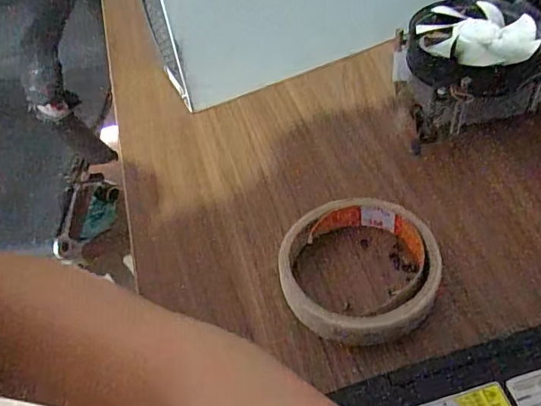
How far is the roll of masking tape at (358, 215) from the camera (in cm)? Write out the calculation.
Endpoints: (277, 269), (442, 269)
True span ≈ 9.5 cm
Span in the image = 442 − 277 = 165 px
Focal length ≈ 490 px
Distance from the camera = focal length × true span / span in the image = 490 × 9.5 / 165 = 28.2 cm
